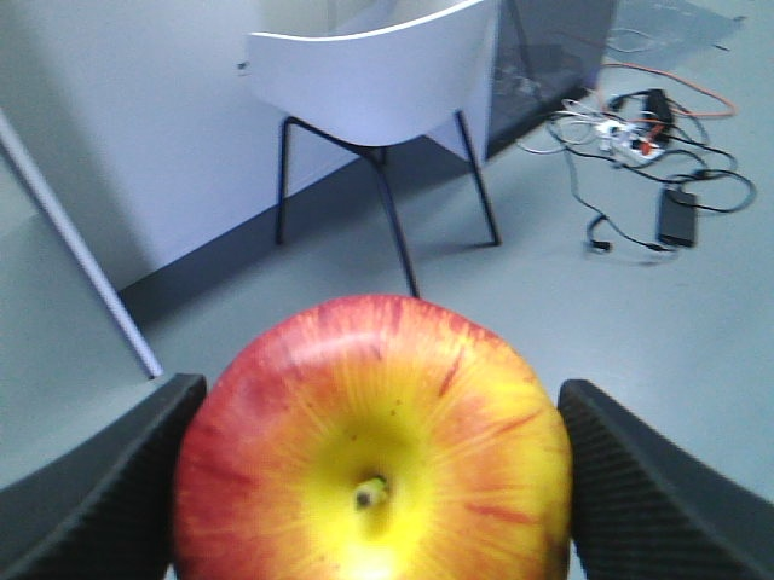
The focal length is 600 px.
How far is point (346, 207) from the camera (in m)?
1.845
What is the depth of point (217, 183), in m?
1.654
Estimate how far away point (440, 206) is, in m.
1.834
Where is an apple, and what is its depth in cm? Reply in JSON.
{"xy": [377, 441], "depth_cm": 10.1}
